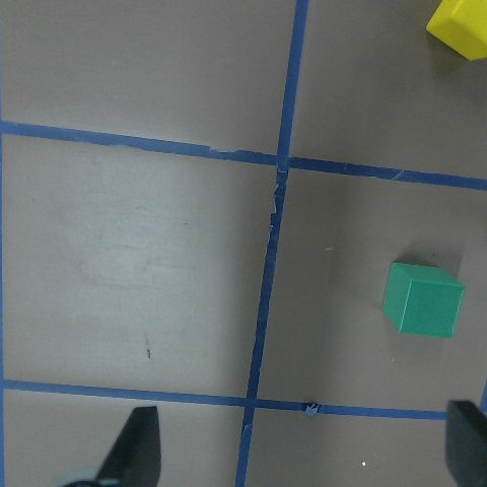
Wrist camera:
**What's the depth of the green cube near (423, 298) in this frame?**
Roughly 39.5 centimetres.

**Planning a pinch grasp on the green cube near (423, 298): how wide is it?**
Roughly 6.3 centimetres.

